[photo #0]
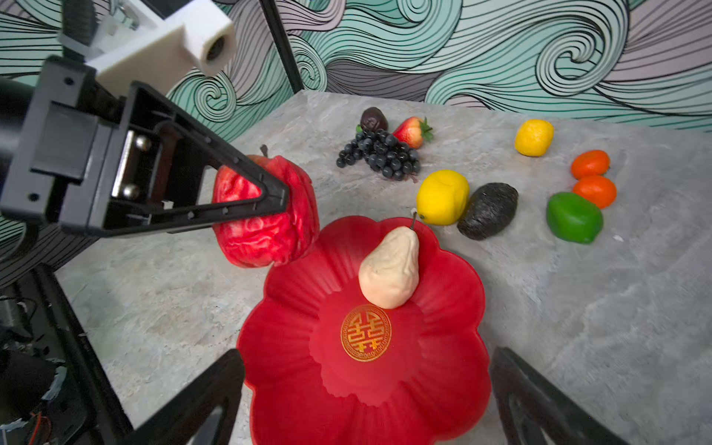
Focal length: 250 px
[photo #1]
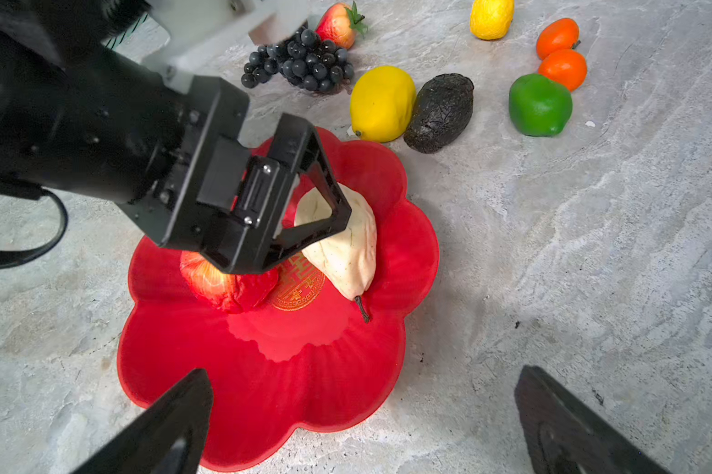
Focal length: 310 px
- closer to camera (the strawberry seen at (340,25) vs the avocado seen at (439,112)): avocado
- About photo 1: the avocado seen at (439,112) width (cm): 6
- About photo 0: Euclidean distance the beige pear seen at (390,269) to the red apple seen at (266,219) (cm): 15
